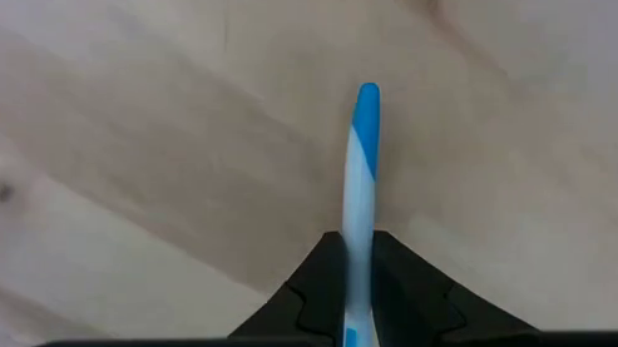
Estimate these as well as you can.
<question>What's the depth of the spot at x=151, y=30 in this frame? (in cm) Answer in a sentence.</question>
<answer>From where the picture was taken, the spot at x=151, y=30 is about 10.2 centimetres away.</answer>
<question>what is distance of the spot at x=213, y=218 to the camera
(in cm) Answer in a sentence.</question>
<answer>The depth of the spot at x=213, y=218 is 11.2 centimetres.</answer>
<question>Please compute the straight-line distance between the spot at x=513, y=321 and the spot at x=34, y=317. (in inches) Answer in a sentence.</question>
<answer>Taking depth into account, the spot at x=513, y=321 and the spot at x=34, y=317 are 4.6 inches apart.</answer>
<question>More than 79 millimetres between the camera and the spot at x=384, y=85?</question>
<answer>Yes</answer>
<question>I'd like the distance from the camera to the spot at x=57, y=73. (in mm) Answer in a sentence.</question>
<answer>The distance between the lens and the spot at x=57, y=73 is 101 millimetres.</answer>
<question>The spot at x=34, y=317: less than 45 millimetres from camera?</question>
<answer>No</answer>
